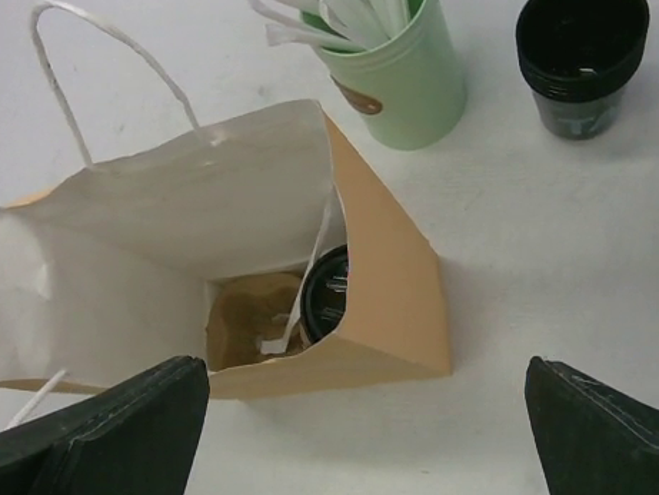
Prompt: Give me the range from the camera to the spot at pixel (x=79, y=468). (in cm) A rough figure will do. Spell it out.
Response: nine centimetres

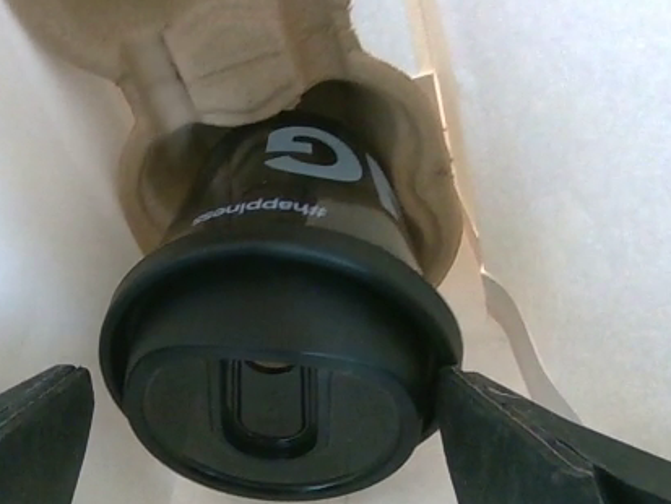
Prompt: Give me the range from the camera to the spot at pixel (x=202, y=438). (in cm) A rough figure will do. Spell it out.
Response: fourteen centimetres

